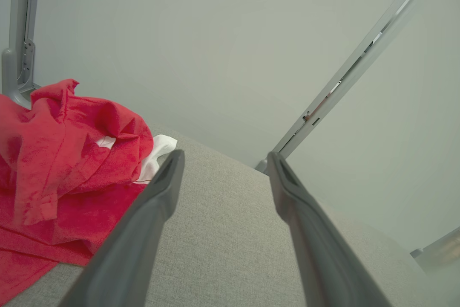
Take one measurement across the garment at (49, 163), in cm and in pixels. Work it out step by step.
Real size ≈ 17.2 cm
Edge pixels: (49, 85), (49, 268)
Apparent size = 268 - 85 = 183 px
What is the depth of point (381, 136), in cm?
78.9
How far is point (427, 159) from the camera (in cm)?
82.2
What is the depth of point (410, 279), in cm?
49.2
